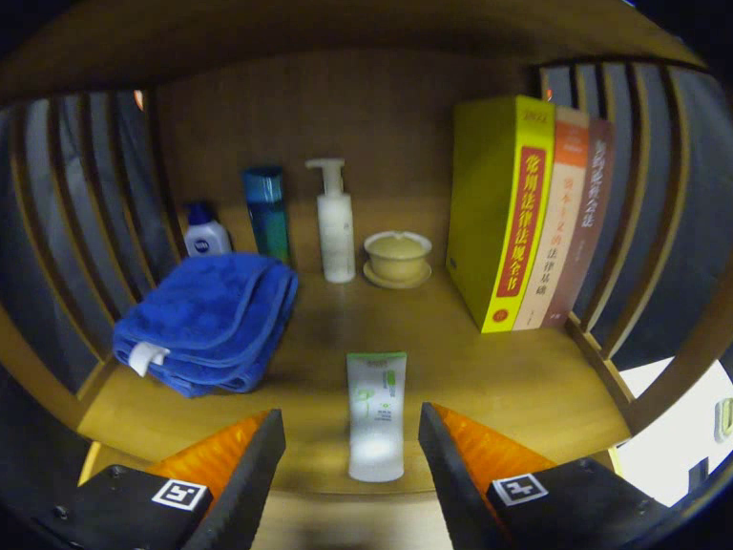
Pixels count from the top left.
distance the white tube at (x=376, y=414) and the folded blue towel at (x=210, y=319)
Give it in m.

0.178 meters

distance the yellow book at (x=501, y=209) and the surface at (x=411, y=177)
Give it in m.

0.186 meters

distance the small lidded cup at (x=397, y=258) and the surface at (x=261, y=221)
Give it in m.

0.194 meters

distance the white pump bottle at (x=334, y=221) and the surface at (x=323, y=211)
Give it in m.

0.021 meters

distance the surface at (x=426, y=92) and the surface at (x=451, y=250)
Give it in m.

0.261 meters

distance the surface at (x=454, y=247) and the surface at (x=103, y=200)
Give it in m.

0.462 meters

